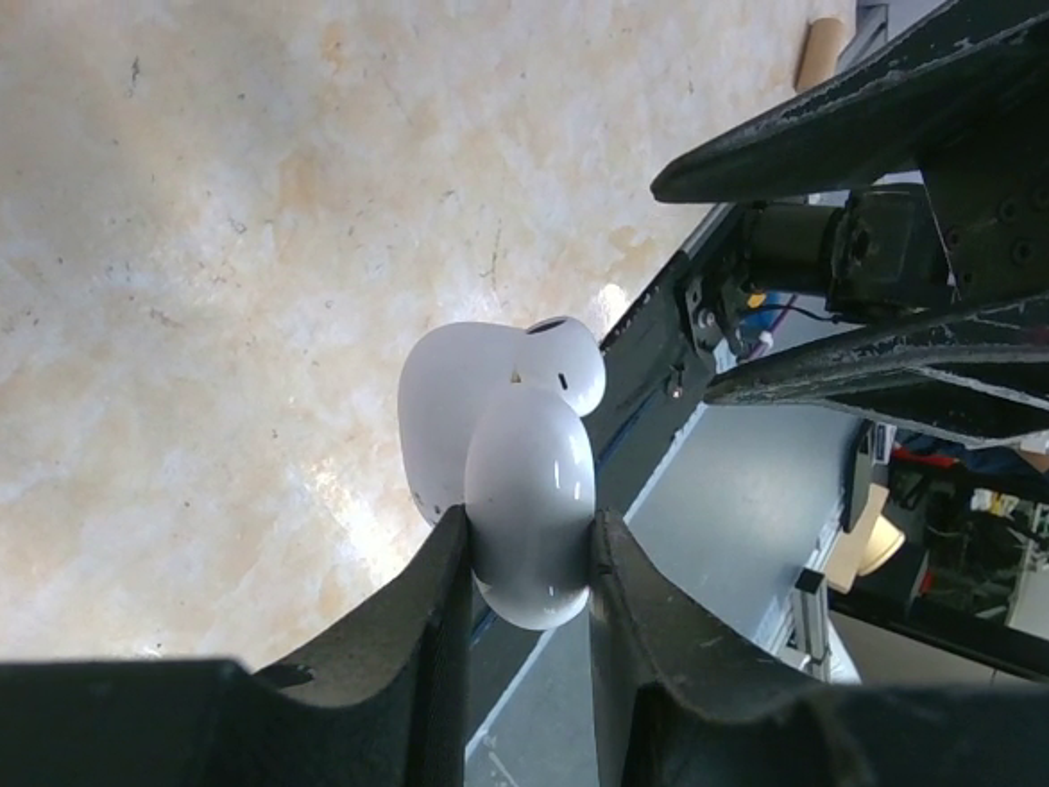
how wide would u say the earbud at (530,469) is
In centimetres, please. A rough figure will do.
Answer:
From the image, the width of the earbud at (530,469) is estimated at 2cm.
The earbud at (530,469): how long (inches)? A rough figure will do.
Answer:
Lengthwise, the earbud at (530,469) comes in at around 2in.
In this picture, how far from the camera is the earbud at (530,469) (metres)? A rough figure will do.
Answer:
In this image, the depth of the earbud at (530,469) is roughly 0.13m.
